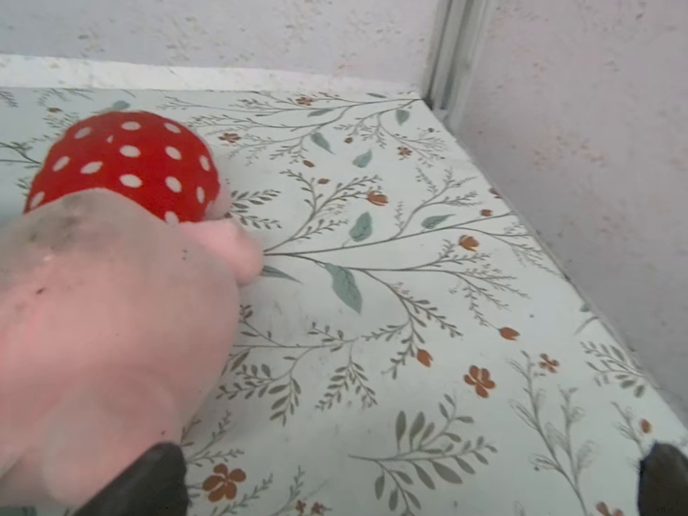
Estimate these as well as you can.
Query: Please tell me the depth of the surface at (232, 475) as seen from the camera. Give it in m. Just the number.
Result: 0.212
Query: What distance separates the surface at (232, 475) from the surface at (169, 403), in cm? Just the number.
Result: 6.2
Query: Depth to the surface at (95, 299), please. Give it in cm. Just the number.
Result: 16.2
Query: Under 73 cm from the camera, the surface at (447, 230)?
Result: yes
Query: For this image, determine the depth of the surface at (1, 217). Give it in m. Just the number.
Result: 0.299
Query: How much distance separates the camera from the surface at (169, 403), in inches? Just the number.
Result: 6.5
